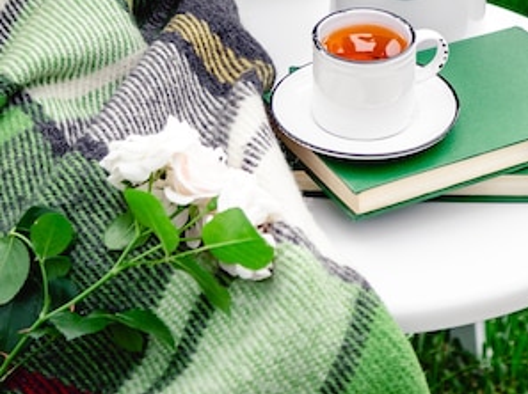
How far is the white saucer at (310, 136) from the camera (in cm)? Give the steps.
Endpoints: (271, 103), (456, 120)
True size ≈ 13.0 cm
Size in the image = √((456 − 271)² + (120 − 103)²) = 186 px
Focal length ≈ 2730 px
Distance = focal length × true size ÷ size in the image = 2730 × 13.0 ÷ 186 = 190.8 cm
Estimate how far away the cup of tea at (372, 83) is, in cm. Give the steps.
Endpoints: (312, 61), (446, 61)
True size ≈ 9.3 cm
Size in the image = 446 − 312 = 134 px
Distance = focal length × true size ÷ size in the image = 2730 × 9.3 ÷ 134 = 189.5 cm
